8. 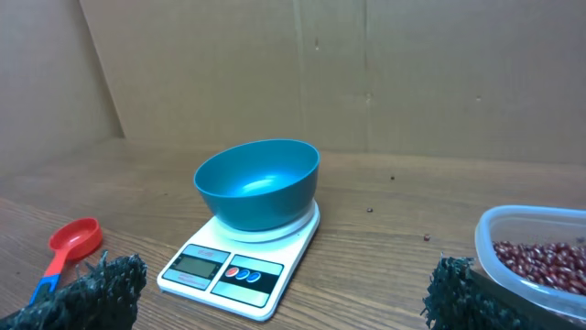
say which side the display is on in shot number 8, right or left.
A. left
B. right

A

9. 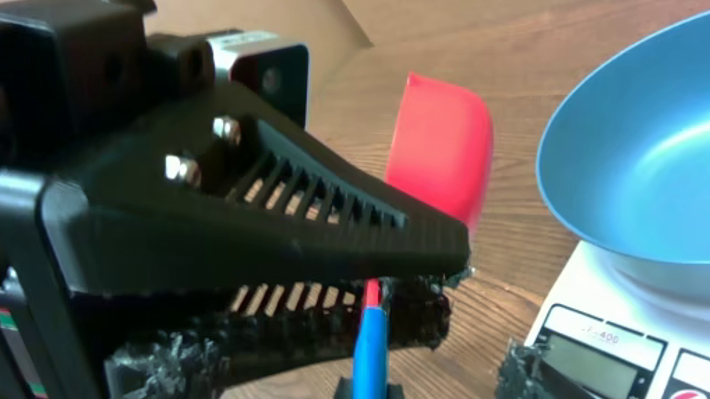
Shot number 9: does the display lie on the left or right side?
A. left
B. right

B

